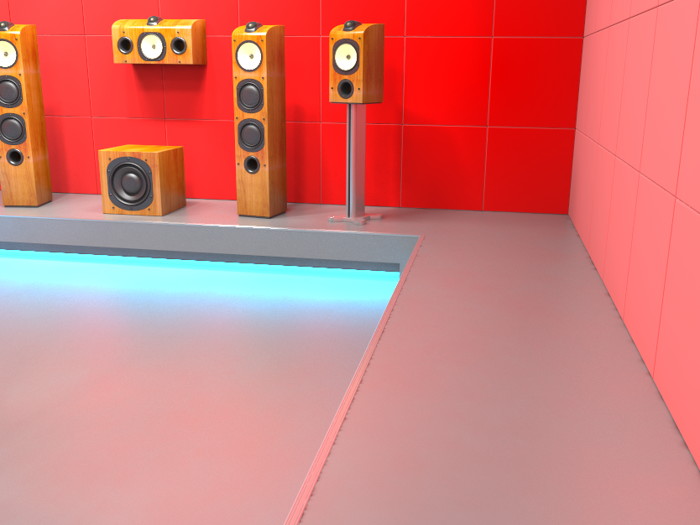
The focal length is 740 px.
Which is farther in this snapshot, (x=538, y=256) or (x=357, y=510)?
(x=538, y=256)

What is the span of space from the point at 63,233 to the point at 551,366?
3.02 metres

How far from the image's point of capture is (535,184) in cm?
438

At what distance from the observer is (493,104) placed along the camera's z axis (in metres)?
4.32

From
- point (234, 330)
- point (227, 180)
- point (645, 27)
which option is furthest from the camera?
point (227, 180)

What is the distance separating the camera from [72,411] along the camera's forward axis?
2.36 meters

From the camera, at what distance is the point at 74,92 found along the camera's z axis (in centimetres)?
478

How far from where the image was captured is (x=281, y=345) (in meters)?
2.95

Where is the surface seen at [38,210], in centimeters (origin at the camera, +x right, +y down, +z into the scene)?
(-181, -30, 434)

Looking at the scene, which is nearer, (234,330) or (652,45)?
(652,45)

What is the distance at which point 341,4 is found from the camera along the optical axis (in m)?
4.34

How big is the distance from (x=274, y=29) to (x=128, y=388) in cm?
226

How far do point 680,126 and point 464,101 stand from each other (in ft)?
8.32

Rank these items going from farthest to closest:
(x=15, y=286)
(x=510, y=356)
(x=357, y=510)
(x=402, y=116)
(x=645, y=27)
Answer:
(x=402, y=116) → (x=15, y=286) → (x=645, y=27) → (x=510, y=356) → (x=357, y=510)

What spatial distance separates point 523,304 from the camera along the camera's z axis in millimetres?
2670

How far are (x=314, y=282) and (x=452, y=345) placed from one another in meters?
1.67

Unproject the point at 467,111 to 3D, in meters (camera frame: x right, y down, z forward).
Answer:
(0.68, -0.88, 4.35)

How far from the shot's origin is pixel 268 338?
119 inches

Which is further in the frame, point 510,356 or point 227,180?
point 227,180

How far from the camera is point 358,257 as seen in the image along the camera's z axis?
387 centimetres

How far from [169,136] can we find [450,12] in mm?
1881

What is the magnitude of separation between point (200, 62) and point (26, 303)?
181cm

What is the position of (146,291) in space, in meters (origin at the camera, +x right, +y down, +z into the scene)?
(-1.00, 0.14, 3.65)
